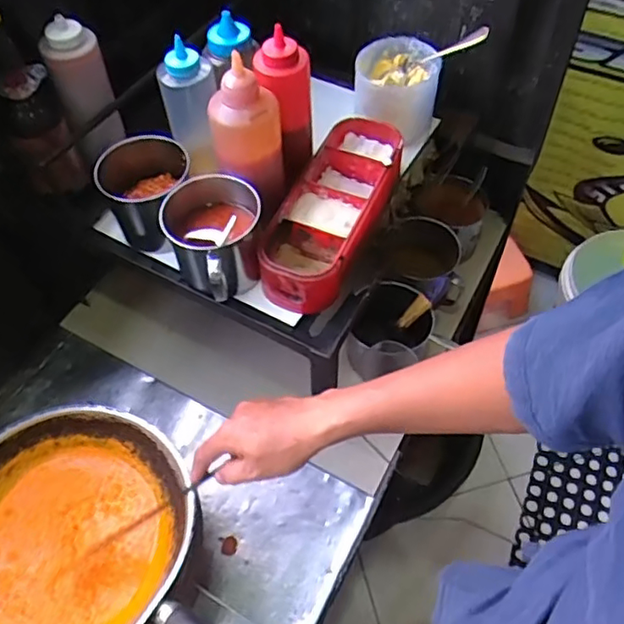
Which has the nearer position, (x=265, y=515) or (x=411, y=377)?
(x=411, y=377)

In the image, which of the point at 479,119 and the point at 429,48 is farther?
the point at 479,119

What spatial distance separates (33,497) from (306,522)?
364 mm

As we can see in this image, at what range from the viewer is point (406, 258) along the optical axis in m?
1.02

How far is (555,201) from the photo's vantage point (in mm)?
1601

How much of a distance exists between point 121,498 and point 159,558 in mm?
94

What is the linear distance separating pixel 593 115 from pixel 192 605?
1.27m

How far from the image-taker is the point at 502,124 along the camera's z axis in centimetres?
102.4

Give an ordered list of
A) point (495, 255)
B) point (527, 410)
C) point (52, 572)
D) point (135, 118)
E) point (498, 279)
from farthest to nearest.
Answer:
point (498, 279) > point (495, 255) > point (135, 118) > point (52, 572) > point (527, 410)

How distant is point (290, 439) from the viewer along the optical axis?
49.5cm

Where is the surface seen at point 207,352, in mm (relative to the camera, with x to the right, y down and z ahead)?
(-178, 69, 1018)

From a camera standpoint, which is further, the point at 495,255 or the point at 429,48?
the point at 495,255

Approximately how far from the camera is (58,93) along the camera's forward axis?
750mm

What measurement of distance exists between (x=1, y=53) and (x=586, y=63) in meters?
1.14

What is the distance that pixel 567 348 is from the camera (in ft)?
1.22

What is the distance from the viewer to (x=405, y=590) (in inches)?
55.56

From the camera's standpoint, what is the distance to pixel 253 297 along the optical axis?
2.555ft

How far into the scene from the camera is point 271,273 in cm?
73.1

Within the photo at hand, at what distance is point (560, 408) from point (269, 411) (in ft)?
0.80

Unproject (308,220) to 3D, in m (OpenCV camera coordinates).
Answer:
(-0.004, -0.117, 0.753)

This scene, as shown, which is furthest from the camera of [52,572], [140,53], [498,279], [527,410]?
[498,279]

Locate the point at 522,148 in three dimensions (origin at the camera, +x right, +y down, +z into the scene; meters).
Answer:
(0.376, -0.292, 1.040)

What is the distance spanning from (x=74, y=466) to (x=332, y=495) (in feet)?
1.17
